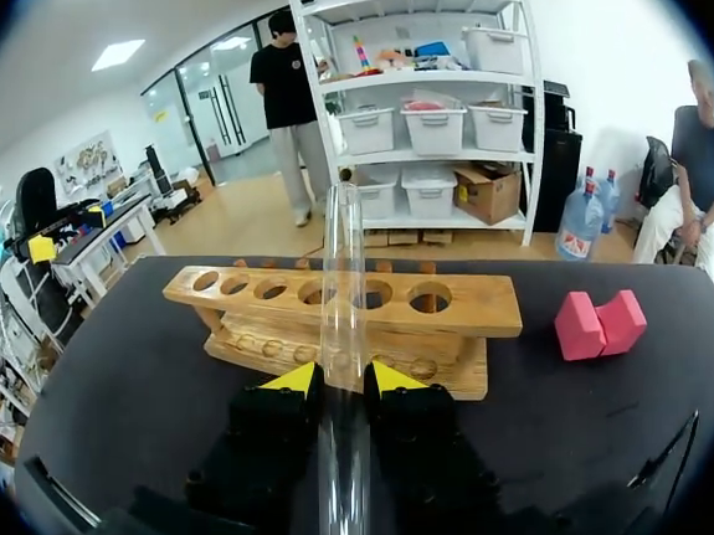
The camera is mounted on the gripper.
Where along the depth axis is the test tube located at (342,265), counting from the camera? Measure in cm.
Answer:
11
Which of the surface at (193,233) or the surface at (344,132) is the shorter distance from the camera?
Answer:
surface at (344,132)
how far away is the surface at (542,211) from the camera in this shot
Measure in cm.
Answer:
136
the depth at the surface at (509,140)? Measure in cm.
Answer:
103
distance from the test tube located at (342,265) to the surface at (509,140)? Measure in cm.
Answer:
135
